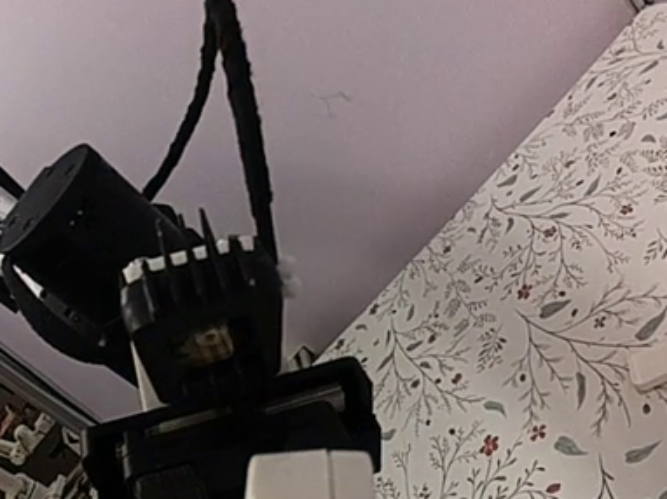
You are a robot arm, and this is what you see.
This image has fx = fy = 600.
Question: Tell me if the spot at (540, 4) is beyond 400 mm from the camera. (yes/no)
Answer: yes

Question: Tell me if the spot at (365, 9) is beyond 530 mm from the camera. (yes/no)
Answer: yes

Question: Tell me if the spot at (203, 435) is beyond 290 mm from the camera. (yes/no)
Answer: no

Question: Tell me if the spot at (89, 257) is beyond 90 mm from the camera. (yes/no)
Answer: yes

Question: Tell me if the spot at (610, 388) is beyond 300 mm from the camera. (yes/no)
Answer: yes

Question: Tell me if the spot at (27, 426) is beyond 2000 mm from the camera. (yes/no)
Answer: no

